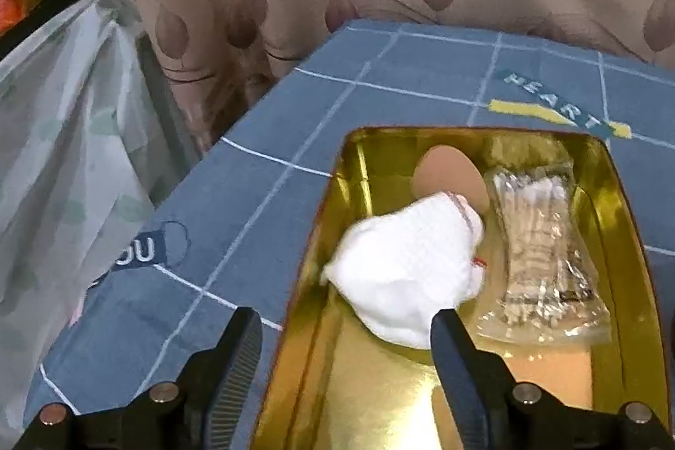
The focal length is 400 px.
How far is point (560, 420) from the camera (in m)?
0.062
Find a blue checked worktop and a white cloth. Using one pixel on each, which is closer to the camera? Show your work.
Blue checked worktop: pixel (236, 216), depth ≈ 29.0 cm
White cloth: pixel (407, 274), depth ≈ 19.5 cm
Depths: 19.5 < 29.0
Closer: white cloth
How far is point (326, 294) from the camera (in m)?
0.216
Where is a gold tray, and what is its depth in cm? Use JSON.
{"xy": [639, 281], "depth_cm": 15.5}
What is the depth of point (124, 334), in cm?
23.2
